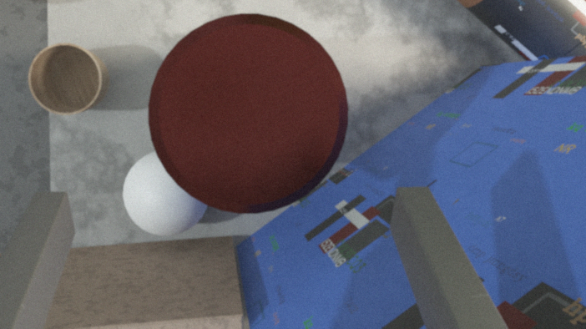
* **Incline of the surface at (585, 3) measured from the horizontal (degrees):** 16
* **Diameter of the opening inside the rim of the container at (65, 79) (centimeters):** 3.2
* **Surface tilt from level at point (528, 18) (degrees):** 42
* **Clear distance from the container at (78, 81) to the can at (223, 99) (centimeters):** 3.2
